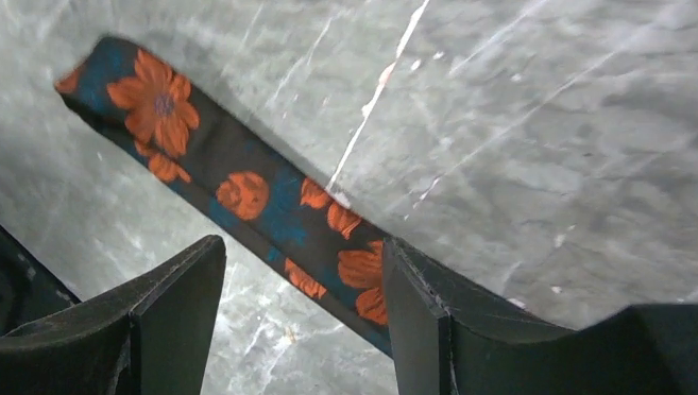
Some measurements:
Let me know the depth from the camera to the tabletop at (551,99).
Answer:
About 162 mm
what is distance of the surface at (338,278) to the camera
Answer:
About 182 mm
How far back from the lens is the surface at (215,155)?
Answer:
About 192 mm
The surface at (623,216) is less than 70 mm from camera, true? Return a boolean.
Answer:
False
